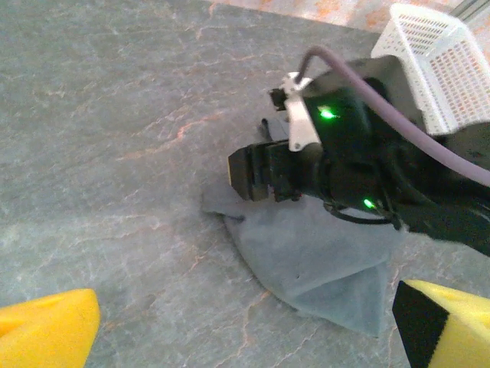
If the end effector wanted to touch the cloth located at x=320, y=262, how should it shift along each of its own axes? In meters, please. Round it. It's 0.10 m right, 0.19 m down and 0.24 m forward in the gripper's frame.
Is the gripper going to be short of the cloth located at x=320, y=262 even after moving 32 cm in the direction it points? No.
